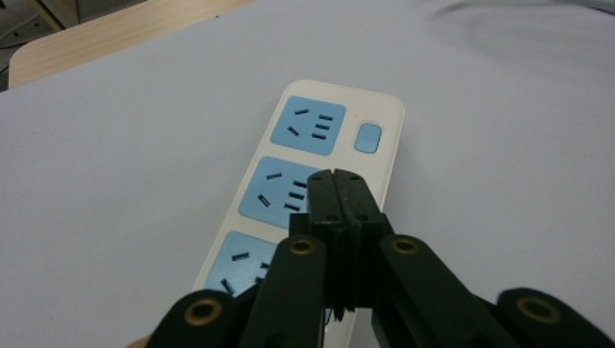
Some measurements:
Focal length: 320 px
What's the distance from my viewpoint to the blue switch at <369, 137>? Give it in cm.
16.4 cm
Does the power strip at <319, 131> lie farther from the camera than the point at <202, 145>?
No
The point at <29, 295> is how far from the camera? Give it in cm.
17.1 cm
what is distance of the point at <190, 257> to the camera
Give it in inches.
6.8 in
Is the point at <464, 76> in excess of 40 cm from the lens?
No
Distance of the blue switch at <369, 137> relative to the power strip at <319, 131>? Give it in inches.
1.0 in
